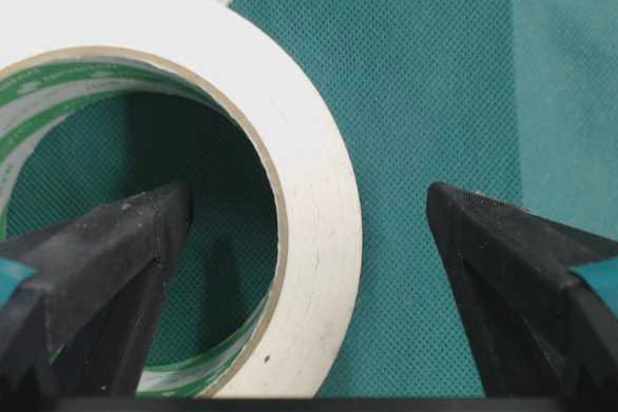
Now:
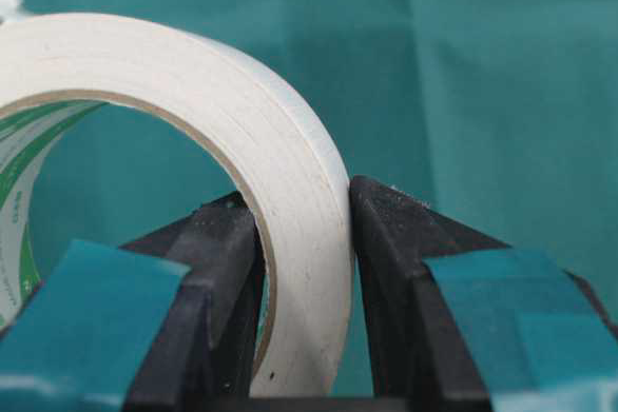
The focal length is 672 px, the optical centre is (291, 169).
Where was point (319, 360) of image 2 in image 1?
moved
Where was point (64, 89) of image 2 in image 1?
moved
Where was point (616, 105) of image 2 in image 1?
out of view
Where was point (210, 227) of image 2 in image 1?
on the gripper
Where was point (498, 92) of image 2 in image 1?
out of view
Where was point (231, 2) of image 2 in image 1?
out of view
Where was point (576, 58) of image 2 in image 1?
out of view
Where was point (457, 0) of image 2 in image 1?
out of view
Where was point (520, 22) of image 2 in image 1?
out of view
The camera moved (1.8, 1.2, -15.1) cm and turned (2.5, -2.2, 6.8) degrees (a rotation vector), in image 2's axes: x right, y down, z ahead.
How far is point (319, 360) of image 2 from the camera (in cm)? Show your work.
Same point in image 1: it moved, so can't triangulate
Estimated depth ≈ 13.0 cm
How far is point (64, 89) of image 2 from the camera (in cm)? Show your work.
Same point in image 1: it moved, so can't triangulate
Estimated depth ≈ 12.3 cm
